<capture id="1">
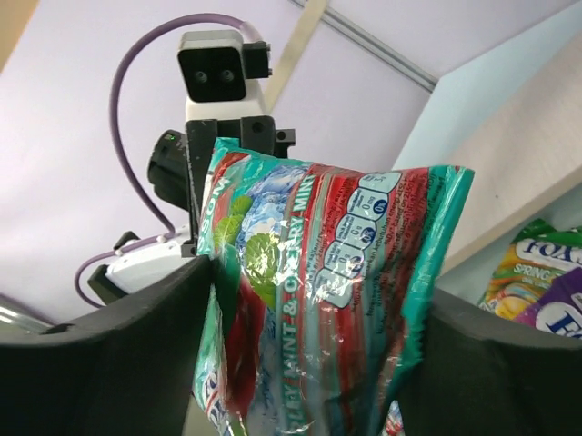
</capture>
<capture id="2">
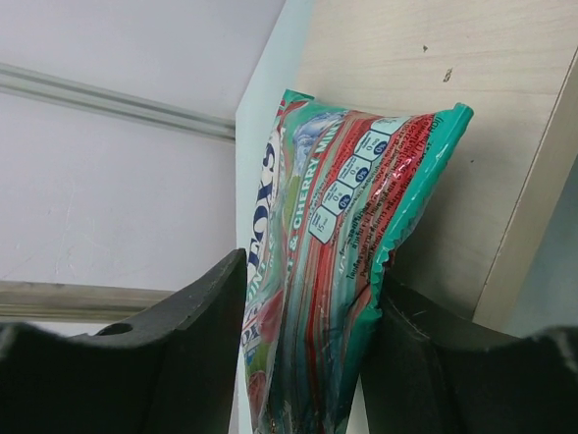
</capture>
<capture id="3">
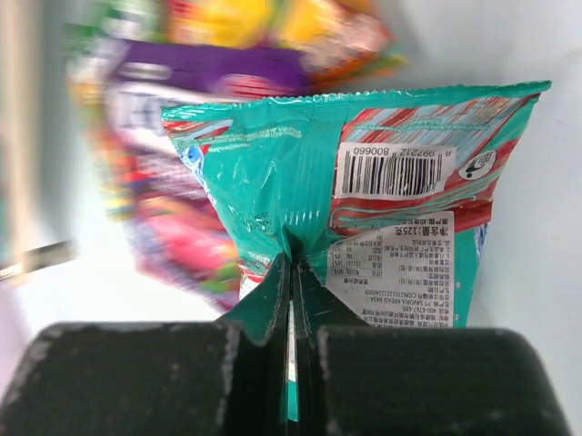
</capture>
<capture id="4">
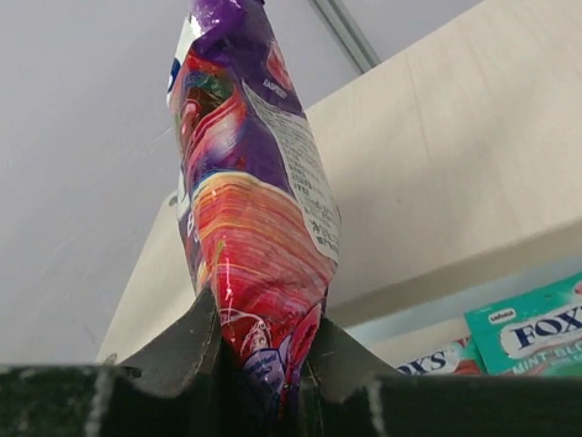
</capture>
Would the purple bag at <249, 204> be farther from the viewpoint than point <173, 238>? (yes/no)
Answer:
No
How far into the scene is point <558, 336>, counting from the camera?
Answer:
41.1 cm
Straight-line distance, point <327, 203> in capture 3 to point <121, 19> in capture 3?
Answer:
21.0 cm
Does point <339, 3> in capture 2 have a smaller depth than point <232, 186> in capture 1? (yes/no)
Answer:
No
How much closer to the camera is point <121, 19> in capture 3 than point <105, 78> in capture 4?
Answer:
38.7 cm
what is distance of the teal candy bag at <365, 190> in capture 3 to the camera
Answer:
11.9 cm
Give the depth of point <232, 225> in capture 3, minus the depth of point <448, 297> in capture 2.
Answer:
3.3 cm
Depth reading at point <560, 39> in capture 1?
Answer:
53.5 cm
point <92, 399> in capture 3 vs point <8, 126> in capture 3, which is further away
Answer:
Point <8, 126> in capture 3
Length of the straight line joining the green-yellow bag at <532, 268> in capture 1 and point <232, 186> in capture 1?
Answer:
35.0 cm
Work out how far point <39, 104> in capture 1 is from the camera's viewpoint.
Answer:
83.7 cm
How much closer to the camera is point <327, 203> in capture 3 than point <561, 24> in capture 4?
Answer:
11.4 cm
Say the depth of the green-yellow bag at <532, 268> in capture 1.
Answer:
35.7 cm
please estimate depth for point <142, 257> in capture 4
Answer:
38.0 cm
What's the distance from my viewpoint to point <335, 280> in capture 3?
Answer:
13.2 cm
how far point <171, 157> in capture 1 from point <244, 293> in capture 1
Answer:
22.7 cm
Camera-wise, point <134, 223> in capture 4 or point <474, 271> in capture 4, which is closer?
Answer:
Point <474, 271> in capture 4
